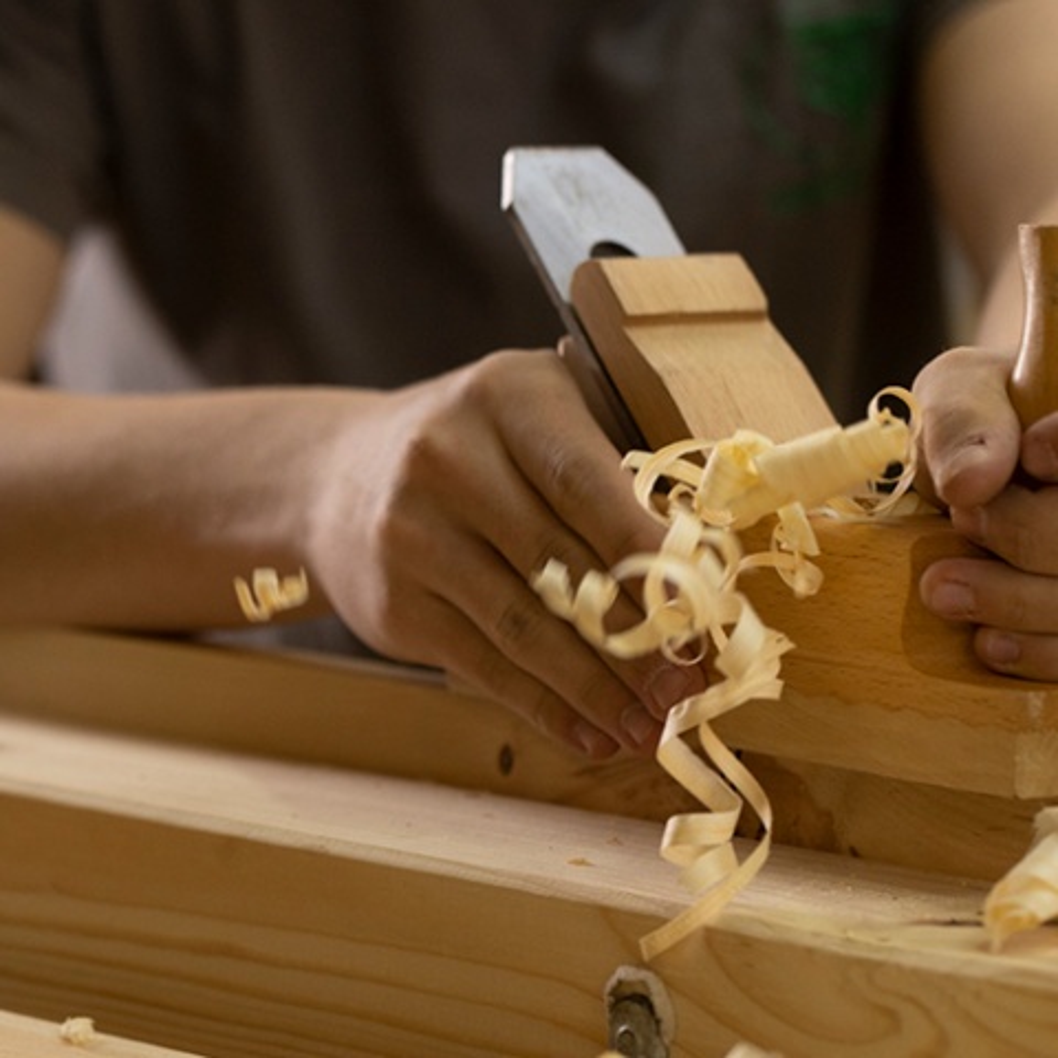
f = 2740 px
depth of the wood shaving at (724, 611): 71.3 cm
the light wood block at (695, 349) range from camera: 81.6 cm
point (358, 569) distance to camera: 84.8 cm
